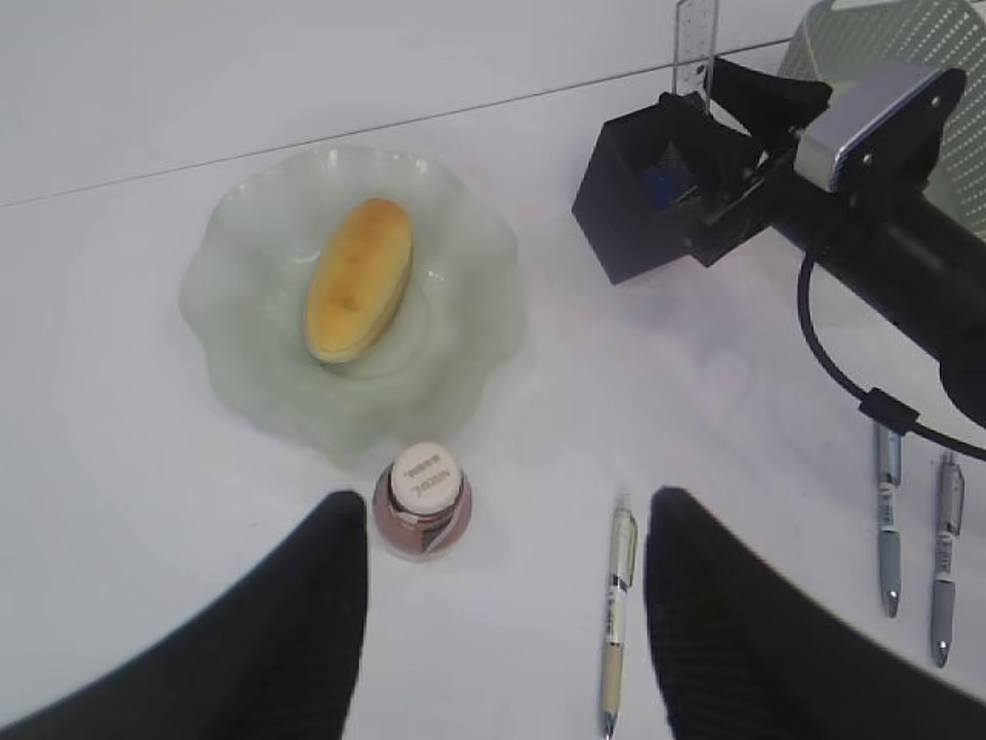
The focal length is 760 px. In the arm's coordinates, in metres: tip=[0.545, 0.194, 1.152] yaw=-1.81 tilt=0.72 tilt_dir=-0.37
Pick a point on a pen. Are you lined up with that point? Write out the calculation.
Pen: at (624, 528)
Going straight down, the gripper lands at: (429, 599)
Error right in the picture: about 0.127 m
Error up in the picture: about 0.046 m
Picture right, in the arm's axes = (cos(yaw), sin(yaw)) = (cos(-1.81), sin(-1.81)) = (-0.237, -0.972)
Picture up, in the arm's axes = (-sin(yaw), cos(yaw)) = (0.972, -0.237)
Move = error right * picture right + error up * picture up = 0.127 * (-0.237, -0.972) + 0.046 * (0.972, -0.237) = (0.015, -0.134) m
New position = tip + move = (0.545, 0.194) + (0.015, -0.134) = (0.560, 0.060) m
Length of the move = sqrt(0.015^2 + (-0.134)^2) = 0.135 m
Lined up (within 0.02 m)? 0.135 >= 0.02, so no
